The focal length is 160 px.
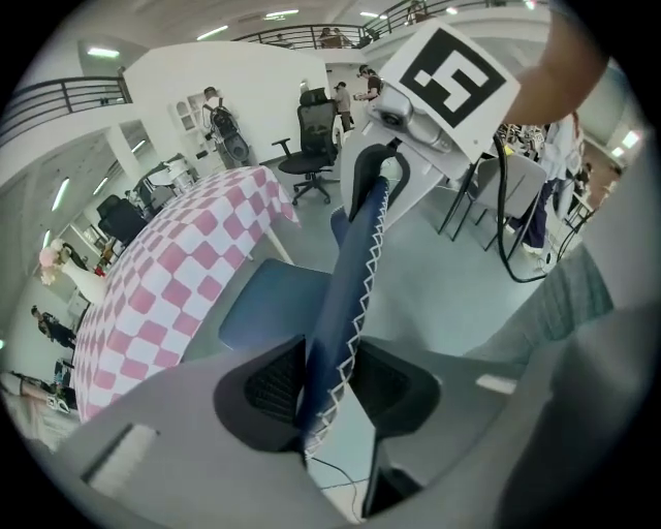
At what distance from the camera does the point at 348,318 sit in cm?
7.9

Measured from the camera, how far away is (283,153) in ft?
8.014

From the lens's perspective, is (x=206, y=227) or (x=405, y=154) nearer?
(x=405, y=154)

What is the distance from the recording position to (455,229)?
3.493 ft

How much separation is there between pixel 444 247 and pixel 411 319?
647 millimetres

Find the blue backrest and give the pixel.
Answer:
[355,258]

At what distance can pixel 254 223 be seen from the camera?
1.848 ft

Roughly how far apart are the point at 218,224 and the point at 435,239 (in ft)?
4.495

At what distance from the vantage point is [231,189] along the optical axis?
44.9 centimetres

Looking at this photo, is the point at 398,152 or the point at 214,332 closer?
the point at 398,152

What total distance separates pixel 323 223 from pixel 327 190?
23.09 inches

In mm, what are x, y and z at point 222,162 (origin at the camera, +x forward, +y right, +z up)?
(1951, -1586, 1577)

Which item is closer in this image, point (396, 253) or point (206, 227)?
point (206, 227)

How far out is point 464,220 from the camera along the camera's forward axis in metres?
0.869

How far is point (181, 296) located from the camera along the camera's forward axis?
0.350 m

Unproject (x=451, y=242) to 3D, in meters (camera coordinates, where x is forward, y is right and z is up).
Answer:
(1.009, 1.023, 0.155)

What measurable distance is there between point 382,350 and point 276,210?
2.281ft

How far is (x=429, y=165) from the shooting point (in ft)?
0.346
